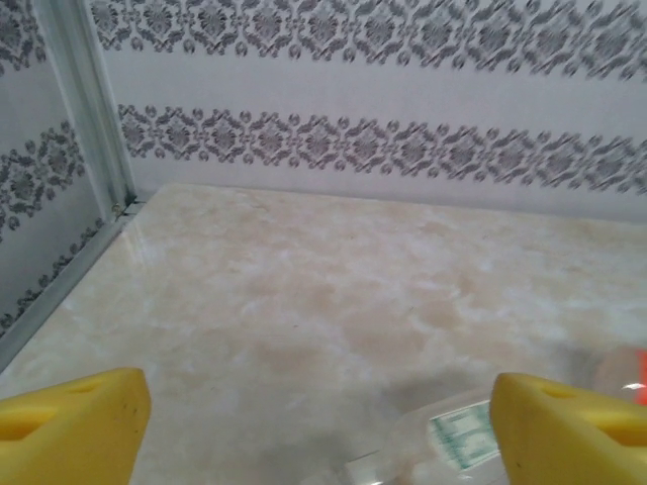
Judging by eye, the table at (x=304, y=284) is 396mm from the camera.
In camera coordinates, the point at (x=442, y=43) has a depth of 421mm.
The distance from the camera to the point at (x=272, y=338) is 340mm.
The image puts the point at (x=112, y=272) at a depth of 400mm.
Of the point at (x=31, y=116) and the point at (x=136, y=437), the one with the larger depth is the point at (x=31, y=116).
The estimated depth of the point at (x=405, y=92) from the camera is 454mm.
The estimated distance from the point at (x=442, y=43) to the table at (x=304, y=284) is 294mm.
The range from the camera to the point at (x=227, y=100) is 476mm.
